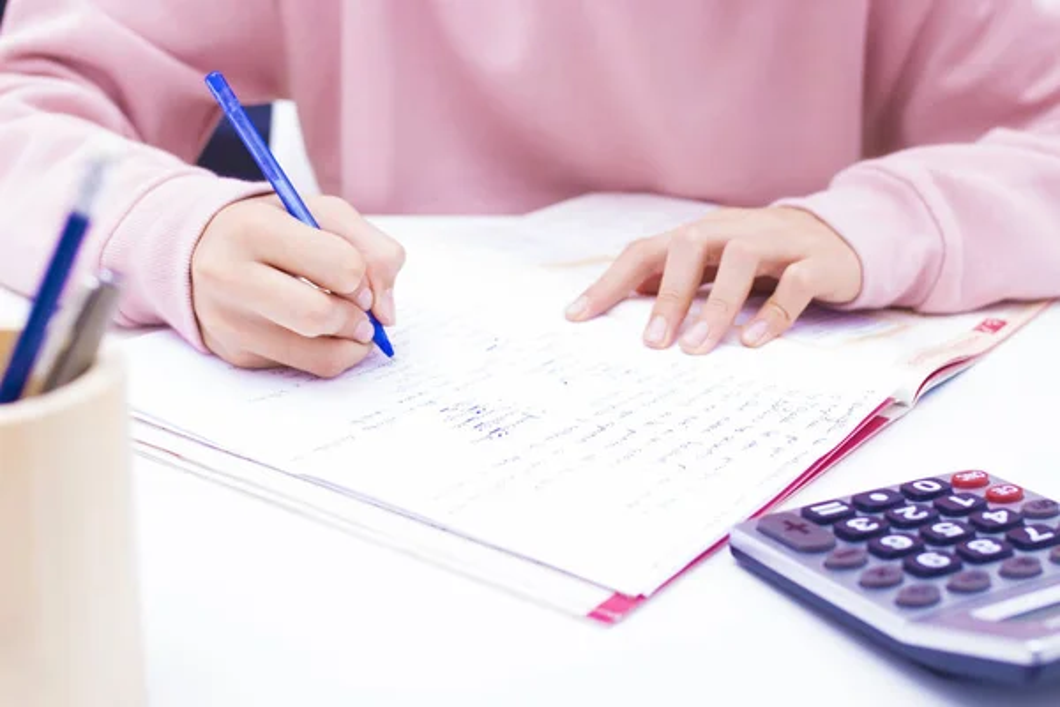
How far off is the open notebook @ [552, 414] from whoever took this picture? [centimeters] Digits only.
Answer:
66.0
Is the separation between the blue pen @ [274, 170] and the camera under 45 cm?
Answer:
no
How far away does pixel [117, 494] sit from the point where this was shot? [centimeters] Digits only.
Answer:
46.5
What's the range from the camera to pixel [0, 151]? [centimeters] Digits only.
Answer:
84.3
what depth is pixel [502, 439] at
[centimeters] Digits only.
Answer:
63.6
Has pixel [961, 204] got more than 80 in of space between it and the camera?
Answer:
no
